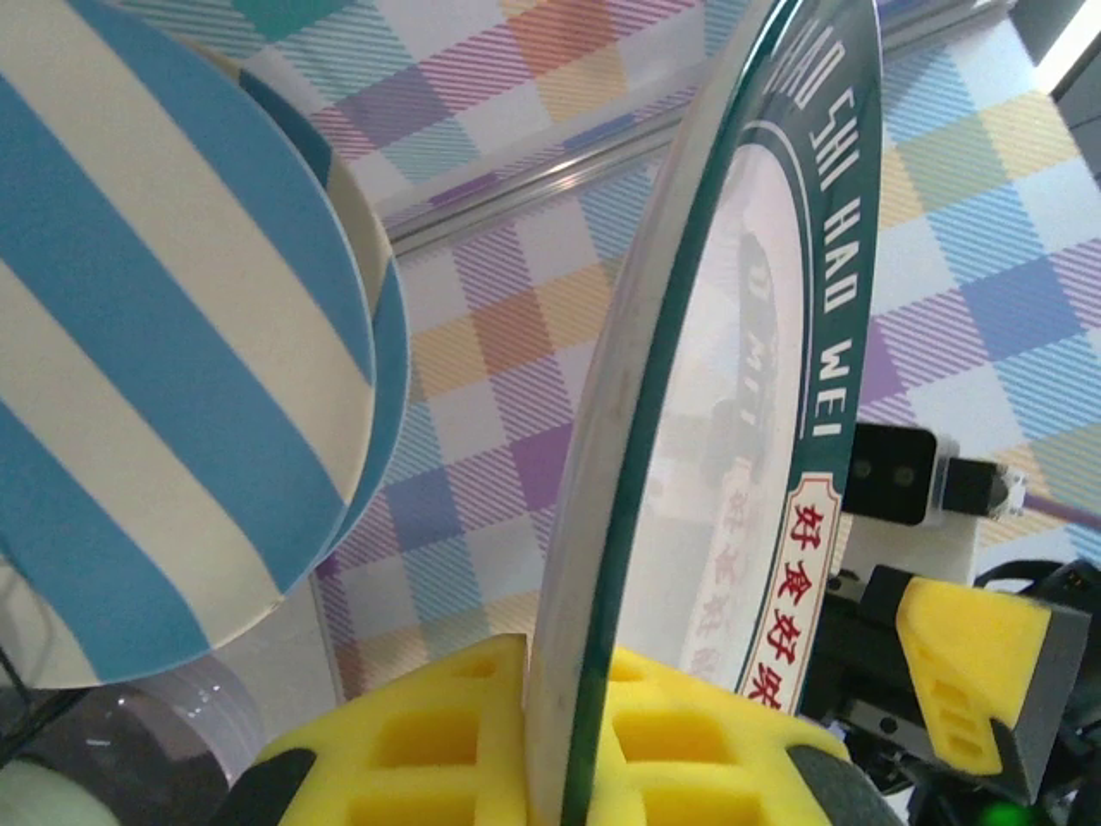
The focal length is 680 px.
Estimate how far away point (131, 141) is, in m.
0.18
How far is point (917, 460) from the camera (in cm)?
27.4
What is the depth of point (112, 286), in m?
0.19
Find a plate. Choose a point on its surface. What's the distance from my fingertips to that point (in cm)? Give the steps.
Where the fingertips would meet: pixel (546, 670), depth ≈ 9.3 cm
Plate: pixel (190, 360), depth ≈ 19.8 cm
Ahead = object depth - fingertip depth = 19.8 - 9.3 = 10.5 cm
Right of the fingertips ≈ -10.4 cm
Down from the fingertips ≈ -5.1 cm
Total distance = sqrt(ahead^2 + right^2 + down^2) = sqrt(10.5^2 + (-10.4)^2 + (-5.1)^2) = 15.6 cm
